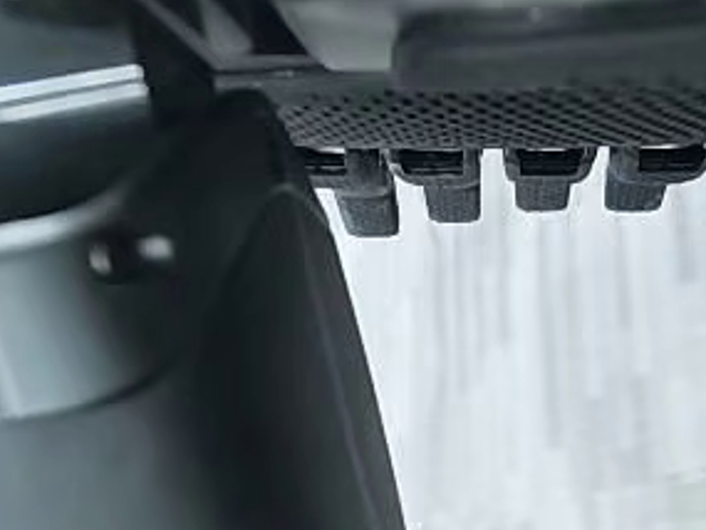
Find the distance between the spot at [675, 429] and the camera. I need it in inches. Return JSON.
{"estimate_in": 36}
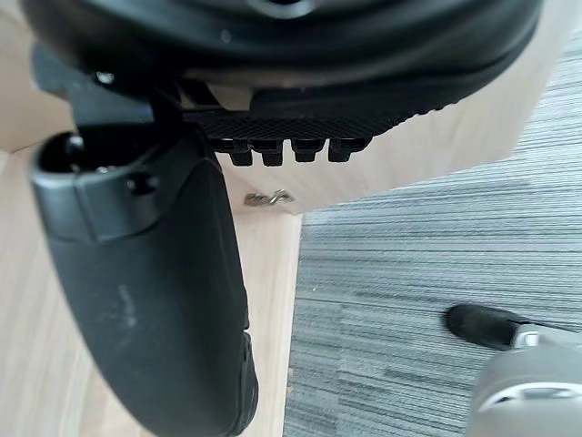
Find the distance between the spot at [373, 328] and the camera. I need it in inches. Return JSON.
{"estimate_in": 23}
